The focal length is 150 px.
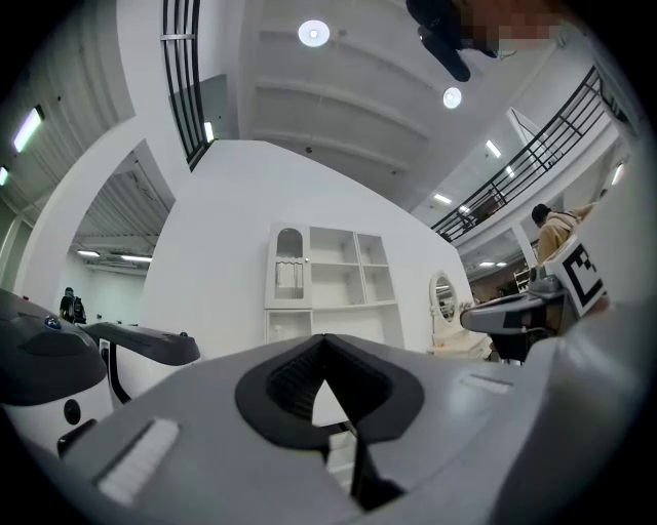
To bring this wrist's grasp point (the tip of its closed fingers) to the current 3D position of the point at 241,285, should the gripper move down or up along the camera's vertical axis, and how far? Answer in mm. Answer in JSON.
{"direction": "down", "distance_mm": 140}

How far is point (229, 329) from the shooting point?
960 millimetres

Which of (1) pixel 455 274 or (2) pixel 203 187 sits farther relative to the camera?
(1) pixel 455 274

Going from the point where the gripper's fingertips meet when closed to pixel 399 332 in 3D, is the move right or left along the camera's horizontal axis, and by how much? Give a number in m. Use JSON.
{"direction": "right", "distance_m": 0.572}

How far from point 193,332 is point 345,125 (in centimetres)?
533.8

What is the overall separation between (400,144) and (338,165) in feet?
7.031

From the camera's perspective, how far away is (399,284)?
5.129 ft

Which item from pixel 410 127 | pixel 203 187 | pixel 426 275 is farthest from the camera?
pixel 410 127

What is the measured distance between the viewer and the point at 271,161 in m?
1.795

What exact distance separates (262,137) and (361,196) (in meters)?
3.999

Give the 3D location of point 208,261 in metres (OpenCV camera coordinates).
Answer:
(-0.973, 0.010, 1.095)

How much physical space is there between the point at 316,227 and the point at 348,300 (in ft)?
2.248

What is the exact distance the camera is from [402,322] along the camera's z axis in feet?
4.542

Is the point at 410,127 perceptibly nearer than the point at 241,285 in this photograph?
No

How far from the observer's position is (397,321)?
1.141 m

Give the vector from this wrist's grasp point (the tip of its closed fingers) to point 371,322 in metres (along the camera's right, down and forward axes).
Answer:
(0.383, 0.498, 1.187)

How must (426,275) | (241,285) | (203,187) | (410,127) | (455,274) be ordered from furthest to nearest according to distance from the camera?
(410,127) > (455,274) > (426,275) > (203,187) > (241,285)

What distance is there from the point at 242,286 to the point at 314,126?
4696 millimetres

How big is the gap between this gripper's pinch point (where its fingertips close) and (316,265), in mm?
1025

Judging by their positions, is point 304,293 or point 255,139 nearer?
point 304,293

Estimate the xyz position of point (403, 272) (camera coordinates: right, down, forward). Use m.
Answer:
(0.875, 0.131, 1.656)

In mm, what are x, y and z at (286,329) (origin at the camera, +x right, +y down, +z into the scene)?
(-300, 515, 1079)

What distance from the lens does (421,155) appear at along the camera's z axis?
4.132 meters

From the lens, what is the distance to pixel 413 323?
141.5cm

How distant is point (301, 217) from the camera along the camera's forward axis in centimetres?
153.0

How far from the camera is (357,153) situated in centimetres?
430.8

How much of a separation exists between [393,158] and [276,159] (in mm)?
4382
